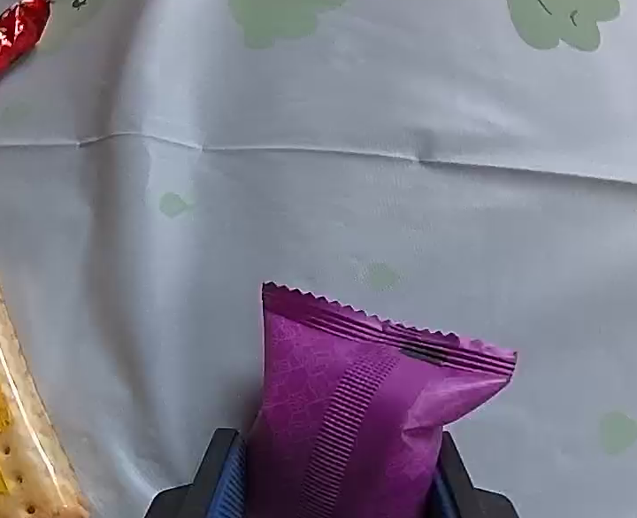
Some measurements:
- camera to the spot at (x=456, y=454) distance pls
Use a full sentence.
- From where the picture was taken, the spot at (x=456, y=454) is about 0.103m away.
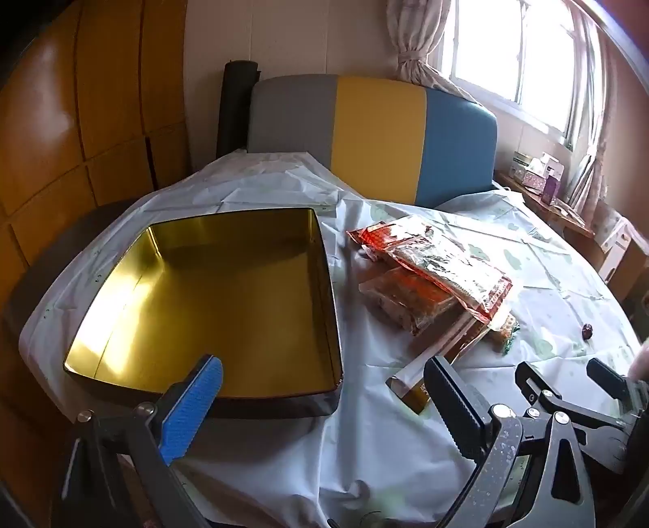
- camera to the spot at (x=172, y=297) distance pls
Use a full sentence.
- From where the picture was taken, the spot at (x=172, y=297) is about 0.282m away.
